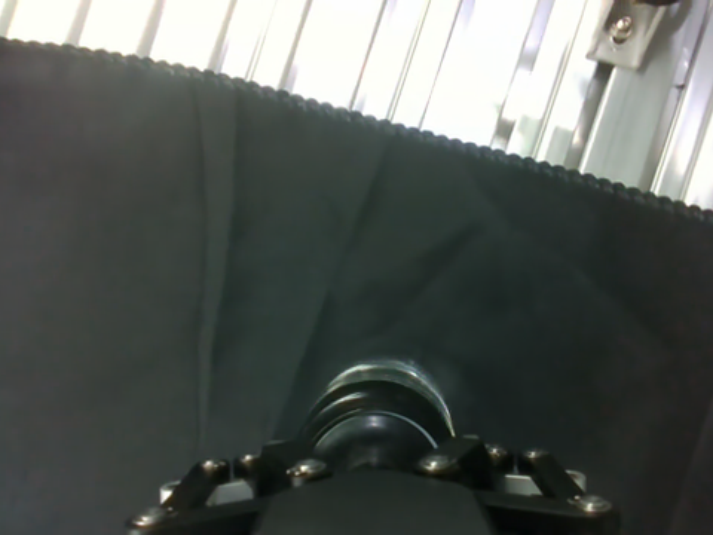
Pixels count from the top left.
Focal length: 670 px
Question: Where along the depth axis is the surface at (37, 60), counting from the camera? [centimetres]
Answer: 37.0 cm from the camera.

Question: Need depth of the surface at (309, 155) from the camera. [centimetres]
Answer: It's about 35.9 cm away.

Question: Depth estimate for the surface at (128, 289), please. [centimetres]
Answer: Looks like 36.5 cm.

Question: need distance the surface at (444, 52) to the surface at (452, 205)
[centimetres]
Answer: Around 8.2 cm, point to point.

Question: Estimate how far from the lens the surface at (444, 52) is. [centimetres]
Answer: Estimated at 35.8 cm.

Question: How far is the surface at (170, 409) from me, looking through this camera? [centimetres]
Answer: Somewhere near 36.3 cm.

Question: How far does the camera sit from the surface at (124, 461)? [centimetres]
Answer: Somewhere near 36.4 cm.

